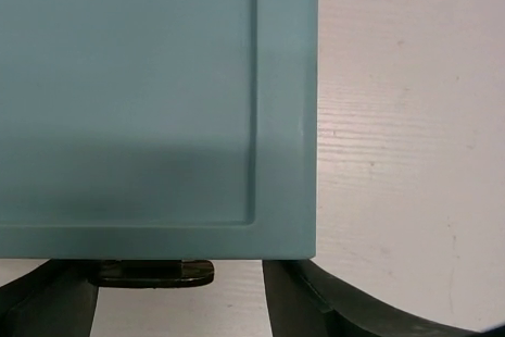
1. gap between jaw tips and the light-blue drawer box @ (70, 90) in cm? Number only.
7.0
